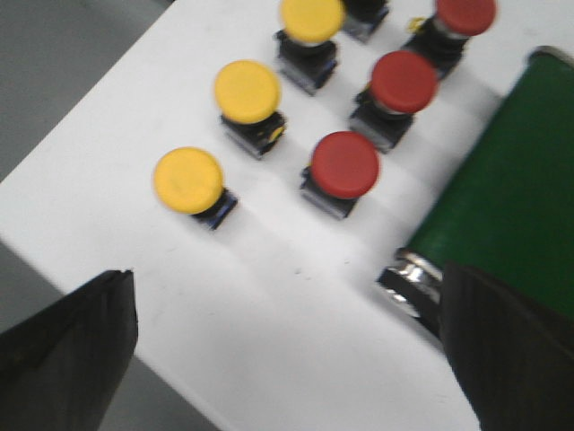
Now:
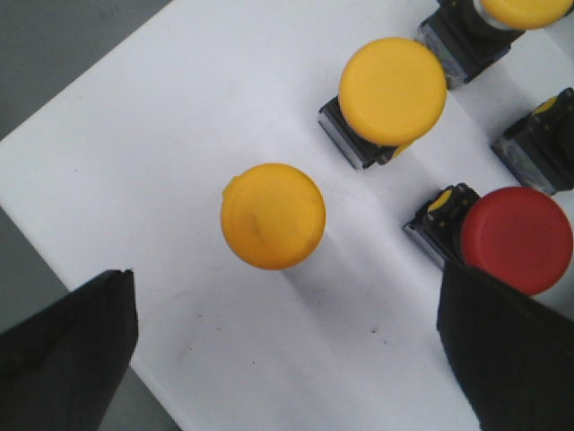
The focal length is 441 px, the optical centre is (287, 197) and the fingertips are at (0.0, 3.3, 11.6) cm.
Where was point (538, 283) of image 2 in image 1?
[361, 188]
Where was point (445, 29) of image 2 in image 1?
[286, 57]
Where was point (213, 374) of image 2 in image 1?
[182, 329]
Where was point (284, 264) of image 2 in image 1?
[200, 207]
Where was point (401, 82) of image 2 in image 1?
[249, 82]
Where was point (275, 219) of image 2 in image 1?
[188, 179]
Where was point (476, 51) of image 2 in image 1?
[311, 64]
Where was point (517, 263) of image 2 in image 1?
[346, 178]
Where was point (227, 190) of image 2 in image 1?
[155, 168]
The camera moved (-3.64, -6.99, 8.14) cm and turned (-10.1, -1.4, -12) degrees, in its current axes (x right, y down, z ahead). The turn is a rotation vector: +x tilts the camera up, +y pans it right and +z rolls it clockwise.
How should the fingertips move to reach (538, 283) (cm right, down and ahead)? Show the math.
Match in image 1: (361, 188)
Lens distortion: small
Without the rotation = (361, 188) rotated by (10.1, 1.4, 12) degrees = (382, 127)
Shift in x = 382 − 538 = -156 px
Pixels from centre = 382 − 287 = 95 px
Depth = (focal length × move right − pixels from centre × move ahead) / shift = (441 × (-3.64) − 95 × 8.14) / (-156) = (-1605.24 − 773.3) / (-156) = -2378.54 / (-156) = 15.2 cm
Right of the camera = (x − centre x) × depth / focal length = (538 − 287) × 15.2 / 441 = 8.7 cm
Down from the camera = (y − centre y) × depth / focal length = (283 − 197) × 15.2 / 441 = 3.0 cm
From the fingertips = (right, down, depth) − fingertips = (8.7, 3.0, 15.2) − (0.0, 3.3, 11.6) = (8.7, -0.3, 3.6) cm
Between the fingers? no
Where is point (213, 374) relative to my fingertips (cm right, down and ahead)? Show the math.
Match in image 1: (182, 329)
Lens distortion: small
Without the rotation = (182, 329) rotated by (10.1, 1.4, 12) degrees = (180, 225)
Shift in y = 225 − 374 = -149 px
Pixels from centre = 225 − 197 = 28 px
Depth = (focal length × move down − pixels from centre × move ahead) / shift = (441 × (-6.99) − 28 × 8.14) / (-149) = (-3082.59 − 227.92) / (-149) = -3310.51 / (-149) = 22.2 cm
Right of the camera = (x − centre x) × depth / focal length = (213 − 287) × 22.2 / 441 = -3.7 cm
Down from the camera = (y − centre y) × depth / focal length = (374 − 197) × 22.2 / 441 = 8.9 cm
From the fingertips = (right, down, depth) − fingertips = (-3.7, 8.9, 22.2) − (0.0, 3.3, 11.6) = (-3.7, 5.6, 10.6) cm
Between the fingers? no
